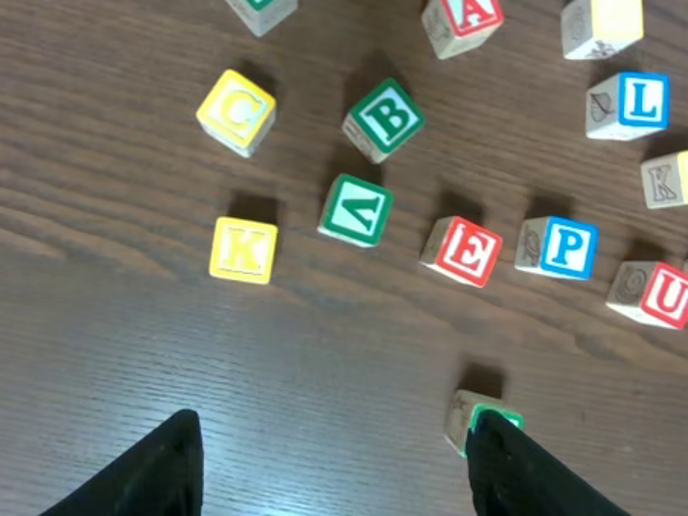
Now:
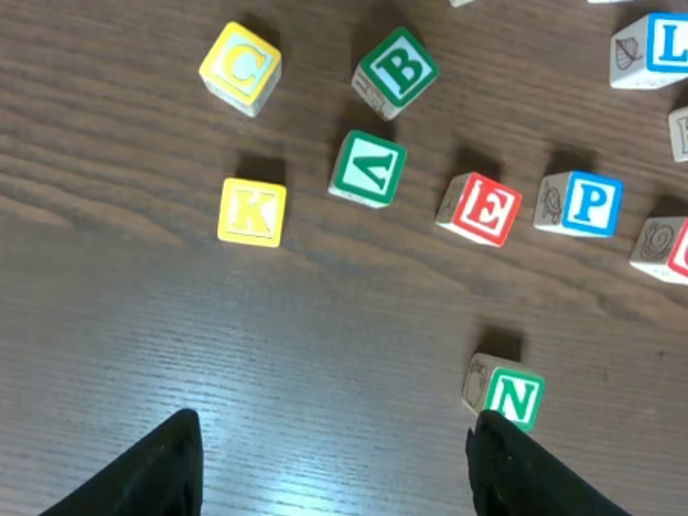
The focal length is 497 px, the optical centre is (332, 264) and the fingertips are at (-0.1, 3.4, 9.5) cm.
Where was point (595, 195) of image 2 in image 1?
[572, 240]
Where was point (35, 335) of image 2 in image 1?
[25, 365]
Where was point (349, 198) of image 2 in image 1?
[337, 238]
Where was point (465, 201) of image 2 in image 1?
[448, 243]
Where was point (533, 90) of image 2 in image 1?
[514, 139]
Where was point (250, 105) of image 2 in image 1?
[244, 148]
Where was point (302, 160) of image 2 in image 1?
[293, 200]
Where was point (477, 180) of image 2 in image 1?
[459, 223]
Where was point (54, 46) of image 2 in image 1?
[58, 86]
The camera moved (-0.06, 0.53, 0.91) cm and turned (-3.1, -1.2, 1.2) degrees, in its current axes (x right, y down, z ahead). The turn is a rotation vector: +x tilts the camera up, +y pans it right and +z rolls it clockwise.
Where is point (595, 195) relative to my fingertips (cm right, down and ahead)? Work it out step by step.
Match in image 1: (572, 240)
Lens distortion: small
With the camera's turn undone = (572, 240) rotated by (3.1, 1.2, -1.2) degrees = (585, 207)
Shift in y = 207 − 195 = 12 px
Pixels from centre = 207 − 264 = -57 px
Depth = (focal length × move down − pixels from centre × move ahead) ÷ shift = (497 × 0.53 − (-57) × 0.91) ÷ 12 = (263.41 − (-51.87)) ÷ 12 = 315.28 ÷ 12 = 26.3 cm
Right of the camera = (x − centre x) × depth ÷ focal length = (595 − 332) × 26.3 ÷ 497 = 13.9 cm
Down from the camera = (y − centre y) × depth ÷ focal length = (195 − 264) × 26.3 ÷ 497 = -3.7 cm
Offset = (right, down, depth) − fingertips = (13.9, -3.7, 26.3) − (-0.1, 3.4, 9.5) = (14.0, -7.1, 16.8) cm
Would closing now pinch that exact spot? no
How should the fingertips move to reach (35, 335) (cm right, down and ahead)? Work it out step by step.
Match in image 1: (25, 365)
Lens distortion: small
With the camera's turn undone = (25, 365) rotated by (3.1, 1.2, -1.2) degrees = (44, 342)
Shift in x = 44 − 35 = 9 px, too small to triangulate
Estimated depth ≈ 26.3 cm
Right of the camera ≈ -15.9 cm
Down from the camera ≈ 3.8 cm
Offset = (right, down, depth) − fingertips = (-15.9, 3.8, 26.3) − (-0.1, 3.4, 9.5) = (-15.8, 0.4, 16.8) cm
Would closing now pinch that exact spot? no
